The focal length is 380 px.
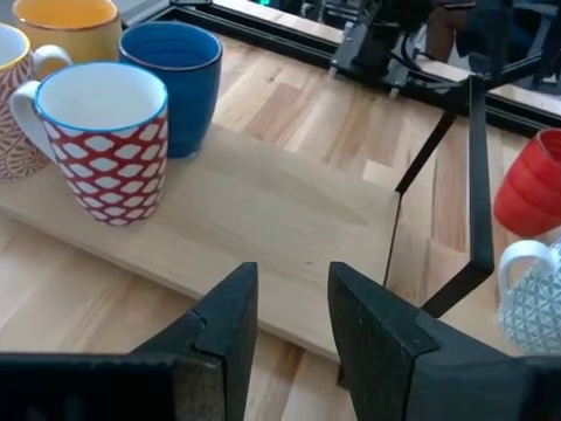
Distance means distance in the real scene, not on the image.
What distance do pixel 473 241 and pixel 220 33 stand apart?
25.18 inches

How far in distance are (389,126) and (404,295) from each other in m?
0.297

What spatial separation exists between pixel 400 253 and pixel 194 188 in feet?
0.743

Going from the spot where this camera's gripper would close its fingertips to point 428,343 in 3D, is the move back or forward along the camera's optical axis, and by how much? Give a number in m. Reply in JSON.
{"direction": "back", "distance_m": 0.046}

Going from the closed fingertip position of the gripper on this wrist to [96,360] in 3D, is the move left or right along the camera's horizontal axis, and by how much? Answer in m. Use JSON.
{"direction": "left", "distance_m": 0.022}

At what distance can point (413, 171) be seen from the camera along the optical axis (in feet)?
1.250

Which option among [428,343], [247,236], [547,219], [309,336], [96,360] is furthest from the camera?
[547,219]

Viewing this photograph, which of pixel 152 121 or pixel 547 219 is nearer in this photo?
pixel 152 121

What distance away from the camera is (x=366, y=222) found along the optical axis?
0.369m

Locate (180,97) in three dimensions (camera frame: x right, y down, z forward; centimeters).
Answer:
(-8.4, -9.4, 31.3)

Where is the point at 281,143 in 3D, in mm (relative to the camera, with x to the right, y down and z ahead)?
(0, -88, 501)

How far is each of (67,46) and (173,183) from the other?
0.477ft

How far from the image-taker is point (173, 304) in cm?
32.1

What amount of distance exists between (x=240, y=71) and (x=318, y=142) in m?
0.196

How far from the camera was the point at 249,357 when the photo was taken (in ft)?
0.286

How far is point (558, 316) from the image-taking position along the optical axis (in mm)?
309

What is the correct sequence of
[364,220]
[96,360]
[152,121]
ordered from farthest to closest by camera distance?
[364,220] > [152,121] > [96,360]

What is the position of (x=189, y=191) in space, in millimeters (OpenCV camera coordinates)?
(-85, -18, 352)

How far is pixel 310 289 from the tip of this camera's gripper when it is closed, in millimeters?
203

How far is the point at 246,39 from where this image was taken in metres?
0.681

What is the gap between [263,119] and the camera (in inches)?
20.95

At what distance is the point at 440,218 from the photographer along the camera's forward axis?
1.513 feet

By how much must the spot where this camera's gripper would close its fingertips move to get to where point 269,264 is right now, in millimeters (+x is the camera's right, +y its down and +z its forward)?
(-15, 25, 205)

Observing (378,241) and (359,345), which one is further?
(378,241)

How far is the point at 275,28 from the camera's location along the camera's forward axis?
70.9cm

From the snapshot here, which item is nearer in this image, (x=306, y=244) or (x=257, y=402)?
(x=257, y=402)

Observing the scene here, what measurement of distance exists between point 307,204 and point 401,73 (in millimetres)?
412
